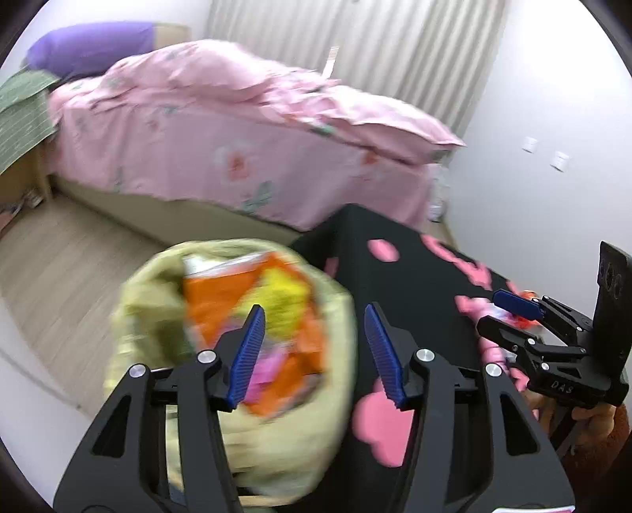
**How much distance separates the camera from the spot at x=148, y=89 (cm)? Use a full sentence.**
The picture puts the spot at x=148, y=89 at a depth of 46.7 centimeters.

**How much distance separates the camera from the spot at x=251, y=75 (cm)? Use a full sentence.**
The picture puts the spot at x=251, y=75 at a depth of 40.5 centimeters.

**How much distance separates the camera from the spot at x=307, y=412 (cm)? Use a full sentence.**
The picture puts the spot at x=307, y=412 at a depth of 14.4 centimeters.

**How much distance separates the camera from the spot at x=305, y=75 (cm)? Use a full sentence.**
The picture puts the spot at x=305, y=75 at a depth of 73.4 centimeters.

